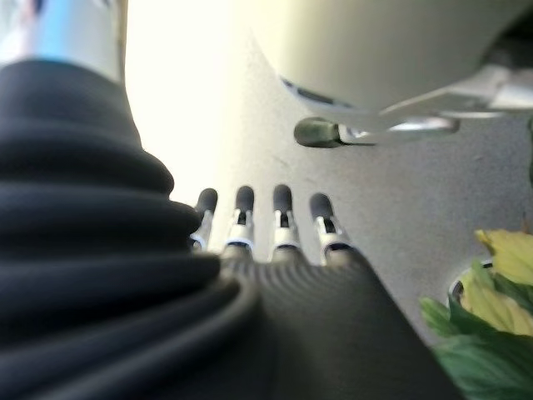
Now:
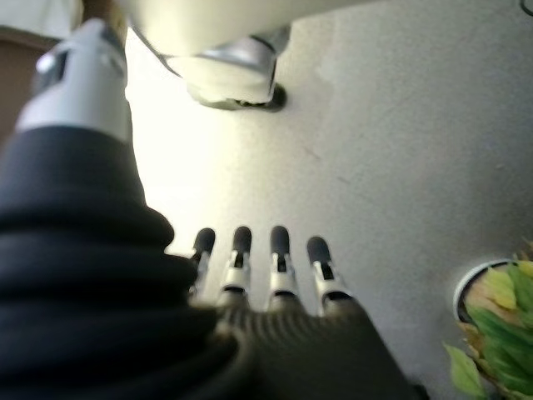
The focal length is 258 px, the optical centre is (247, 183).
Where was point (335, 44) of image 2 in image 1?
[292, 116]
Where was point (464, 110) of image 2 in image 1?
[431, 154]
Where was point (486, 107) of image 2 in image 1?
[457, 148]
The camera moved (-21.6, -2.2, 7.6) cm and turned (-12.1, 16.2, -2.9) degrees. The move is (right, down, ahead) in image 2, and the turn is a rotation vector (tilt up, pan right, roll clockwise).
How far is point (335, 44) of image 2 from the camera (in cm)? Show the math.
In image 1: (292, 116)
Lens distortion: small
Corrected for the turn = (292, 116) rotated by (12.1, -16.2, 2.9) degrees = (224, 55)
Disparity in x = 224 - 335 = -111 px
Pixels from centre = 224 - 247 = -23 px
Depth = (focal length * move right - pixels from centre * move ahead) / disparity = (258 * (-21.6) - (-23) * 7.6) / (-111) = (-5572.8 - (-174.8)) / (-111) = -5398 / (-111) = 48.6 cm
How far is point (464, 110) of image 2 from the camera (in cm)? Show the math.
In image 1: (431, 154)
Lens distortion: too large to triangulate
Depth by eye: about 53.9 cm
